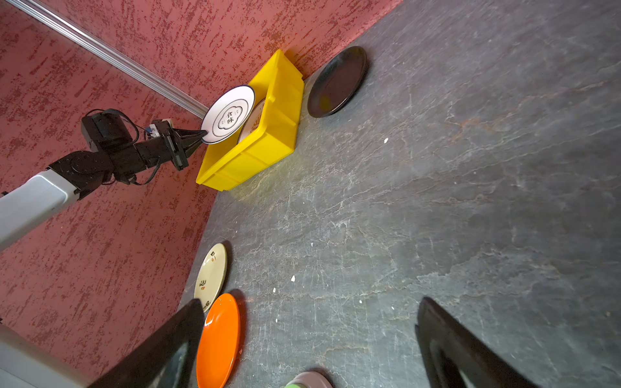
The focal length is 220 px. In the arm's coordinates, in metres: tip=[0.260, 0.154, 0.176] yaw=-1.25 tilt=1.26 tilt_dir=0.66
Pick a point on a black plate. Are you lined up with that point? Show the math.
Black plate: pixel (339, 80)
Where the gripper would land if lowered straight down: (444, 336)
Offset right in the image ≈ -0.040 m
Offset up in the image ≈ 0.419 m
Image right, in the arm's axes = (cos(yaw), sin(yaw)) = (cos(-1.25), sin(-1.25)) = (0.315, -0.949)
Image up, in the arm's axes = (-sin(yaw), cos(yaw)) = (0.949, 0.315)
Move = offset right · image right + offset up · image up = -0.040 · (0.315, -0.949) + 0.419 · (0.949, 0.315) = (0.385, 0.170) m
New position = tip + move = (0.260, 0.154) + (0.385, 0.170) = (0.645, 0.324) m
Distance to move = √(0.385² + 0.170²) = 0.421 m
Lined up (within 0.02 m)? 0.421 ≥ 0.02, so no
